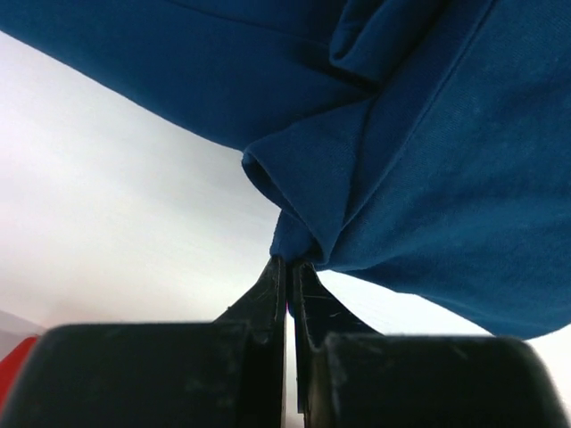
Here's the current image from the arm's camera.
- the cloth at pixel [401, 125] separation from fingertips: 7 cm.
